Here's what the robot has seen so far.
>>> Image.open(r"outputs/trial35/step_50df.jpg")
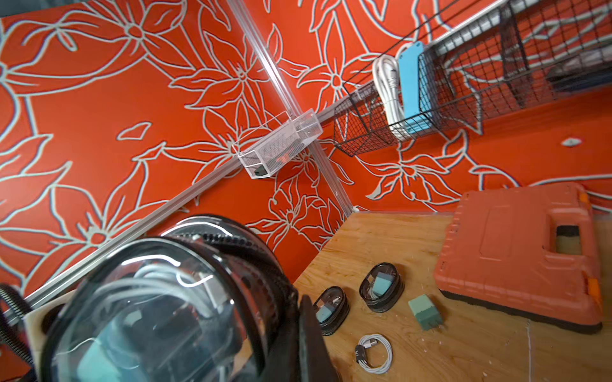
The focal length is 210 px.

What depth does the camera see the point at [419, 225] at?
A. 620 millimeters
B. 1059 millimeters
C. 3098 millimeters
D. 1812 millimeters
A. 620 millimeters
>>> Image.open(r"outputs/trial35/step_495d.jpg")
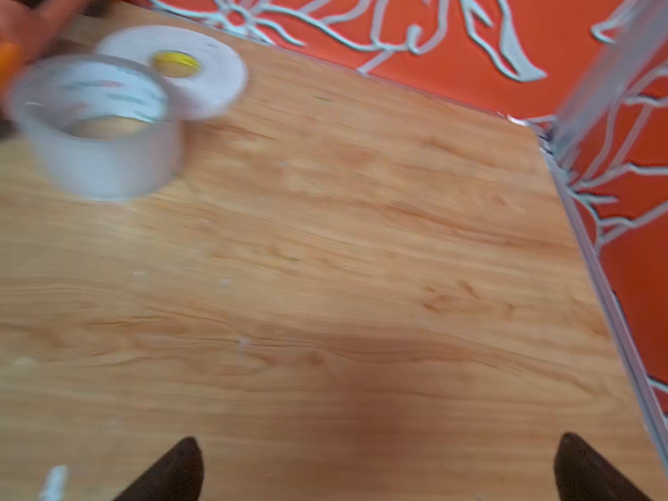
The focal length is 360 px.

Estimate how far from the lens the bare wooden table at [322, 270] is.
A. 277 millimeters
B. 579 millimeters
A. 277 millimeters
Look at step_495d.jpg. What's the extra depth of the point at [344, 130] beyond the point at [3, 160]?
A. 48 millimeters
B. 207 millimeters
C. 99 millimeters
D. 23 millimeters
C. 99 millimeters
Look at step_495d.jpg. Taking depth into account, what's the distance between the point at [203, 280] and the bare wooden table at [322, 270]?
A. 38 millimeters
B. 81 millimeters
B. 81 millimeters
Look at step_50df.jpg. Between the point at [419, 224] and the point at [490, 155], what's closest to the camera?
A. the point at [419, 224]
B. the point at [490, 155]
B. the point at [490, 155]
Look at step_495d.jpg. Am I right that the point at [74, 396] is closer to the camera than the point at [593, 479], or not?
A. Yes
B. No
B. No
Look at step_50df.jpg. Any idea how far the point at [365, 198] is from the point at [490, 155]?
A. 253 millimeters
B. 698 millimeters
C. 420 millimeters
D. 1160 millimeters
C. 420 millimeters
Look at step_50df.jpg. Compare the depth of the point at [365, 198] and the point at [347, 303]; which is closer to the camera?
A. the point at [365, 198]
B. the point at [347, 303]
B. the point at [347, 303]
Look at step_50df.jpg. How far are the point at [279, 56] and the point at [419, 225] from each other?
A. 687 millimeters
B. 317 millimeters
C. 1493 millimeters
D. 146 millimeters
A. 687 millimeters
